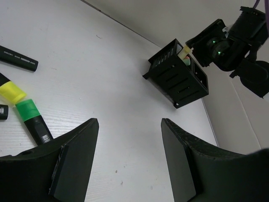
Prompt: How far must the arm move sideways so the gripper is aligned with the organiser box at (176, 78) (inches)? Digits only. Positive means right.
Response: 5.5

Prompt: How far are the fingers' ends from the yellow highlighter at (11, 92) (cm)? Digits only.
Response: 22.2

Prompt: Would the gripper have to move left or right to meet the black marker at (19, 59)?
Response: left

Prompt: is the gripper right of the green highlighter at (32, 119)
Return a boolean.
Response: true

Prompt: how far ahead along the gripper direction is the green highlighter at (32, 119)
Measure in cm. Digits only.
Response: 6.3

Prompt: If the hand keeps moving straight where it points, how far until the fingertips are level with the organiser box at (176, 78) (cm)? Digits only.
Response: 31.7

